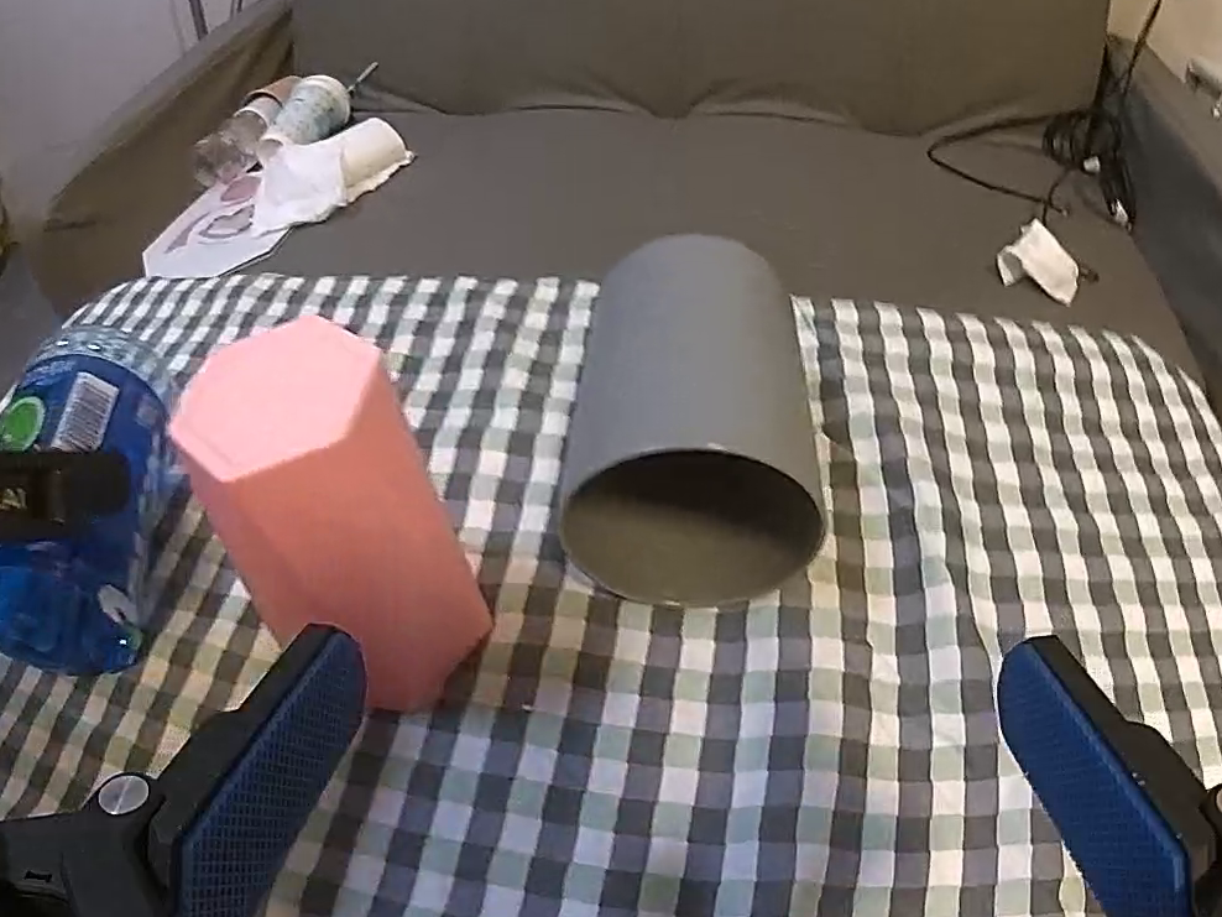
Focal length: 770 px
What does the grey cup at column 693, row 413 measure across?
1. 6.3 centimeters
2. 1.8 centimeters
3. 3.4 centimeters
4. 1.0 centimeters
1
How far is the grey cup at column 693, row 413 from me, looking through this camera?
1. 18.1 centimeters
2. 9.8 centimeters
1
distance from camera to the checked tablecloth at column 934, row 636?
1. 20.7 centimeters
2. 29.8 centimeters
1
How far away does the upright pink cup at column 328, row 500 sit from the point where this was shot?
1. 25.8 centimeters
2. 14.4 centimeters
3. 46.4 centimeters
2
